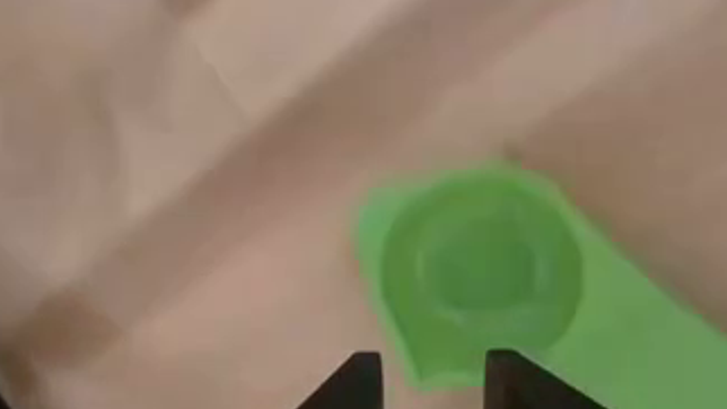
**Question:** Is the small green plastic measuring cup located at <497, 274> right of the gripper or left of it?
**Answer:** right

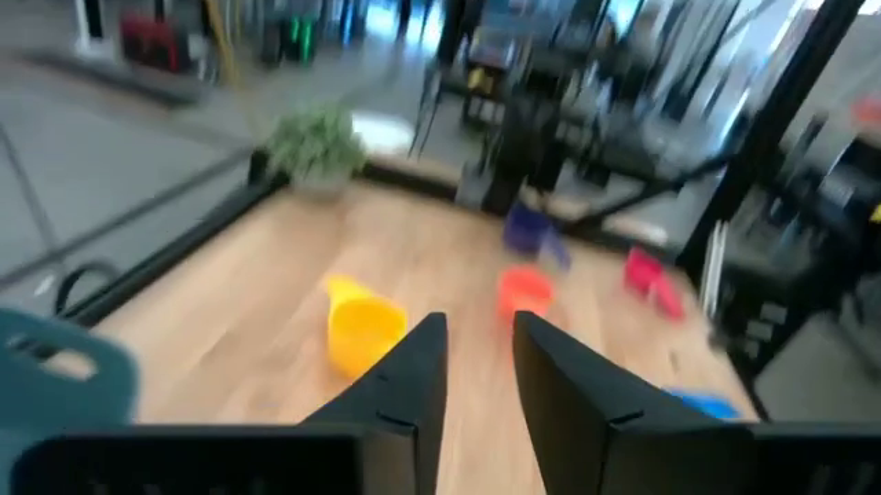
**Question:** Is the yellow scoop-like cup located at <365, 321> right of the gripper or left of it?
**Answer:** left

